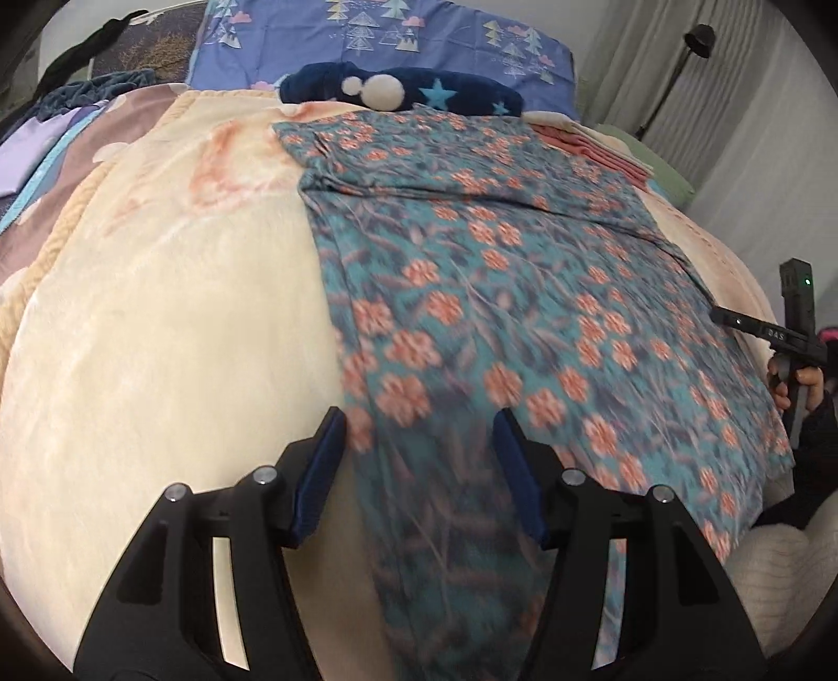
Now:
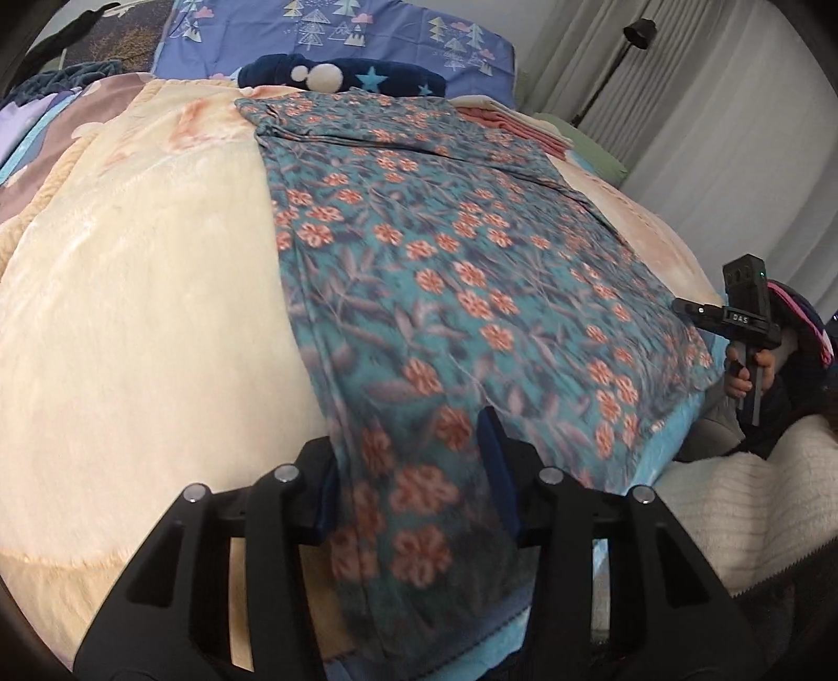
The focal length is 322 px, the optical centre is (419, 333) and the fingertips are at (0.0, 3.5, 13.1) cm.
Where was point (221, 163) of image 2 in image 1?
[253, 240]
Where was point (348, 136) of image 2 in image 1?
[427, 187]
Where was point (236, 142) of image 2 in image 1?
[275, 198]
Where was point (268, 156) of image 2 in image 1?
[321, 230]
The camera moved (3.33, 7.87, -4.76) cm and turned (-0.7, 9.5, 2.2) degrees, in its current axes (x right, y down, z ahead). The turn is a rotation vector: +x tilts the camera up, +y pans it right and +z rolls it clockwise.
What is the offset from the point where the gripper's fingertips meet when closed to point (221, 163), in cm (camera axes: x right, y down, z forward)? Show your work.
Match in image 1: (253, 240)
Lens distortion: too large to triangulate
Depth ≈ 18.0 cm
Right of the camera ≈ -14.7 cm
Down from the camera ≈ -12.6 cm
From the fingertips = (right, down, depth) - fingertips = (-14.7, -12.6, 18.0) - (0.0, 3.5, 13.1) = (-14.7, -16.1, 4.9) cm
Between the fingers? no
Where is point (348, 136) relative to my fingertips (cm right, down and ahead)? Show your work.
Match in image 1: (427, 187)
Lens distortion: too large to triangulate
Depth ≈ 25.6 cm
Right of the camera ≈ -6.7 cm
Down from the camera ≈ -18.5 cm
From the fingertips = (right, down, depth) - fingertips = (-6.7, -18.5, 25.6) - (0.0, 3.5, 13.1) = (-6.7, -22.0, 12.5) cm
Between the fingers? no
